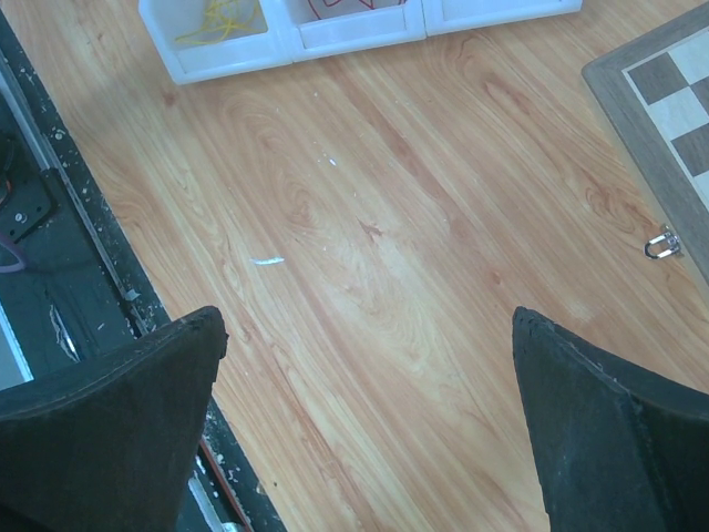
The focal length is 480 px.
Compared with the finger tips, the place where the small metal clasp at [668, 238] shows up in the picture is higher.
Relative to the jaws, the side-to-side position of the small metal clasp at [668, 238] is 8 inches to the right.
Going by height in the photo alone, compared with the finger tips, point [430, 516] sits lower.
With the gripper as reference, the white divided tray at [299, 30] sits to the left.
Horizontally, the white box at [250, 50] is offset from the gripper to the left.
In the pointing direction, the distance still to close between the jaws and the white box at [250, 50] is 13 inches.
